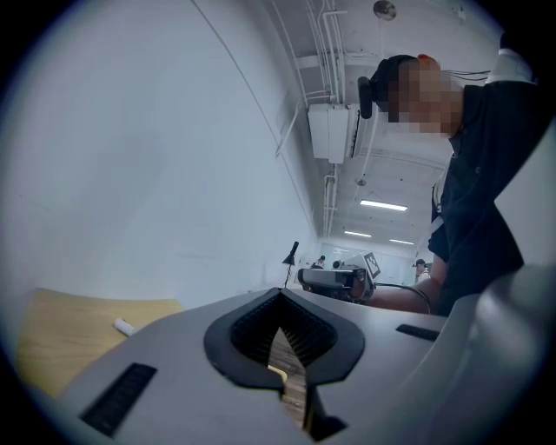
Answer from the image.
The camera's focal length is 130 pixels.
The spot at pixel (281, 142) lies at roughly 49 inches from the camera.
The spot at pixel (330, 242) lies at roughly 255 inches from the camera.
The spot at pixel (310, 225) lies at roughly 144 inches from the camera.
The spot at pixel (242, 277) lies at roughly 41 inches from the camera.
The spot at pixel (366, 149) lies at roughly 86 inches from the camera.
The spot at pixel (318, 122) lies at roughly 58 inches from the camera.
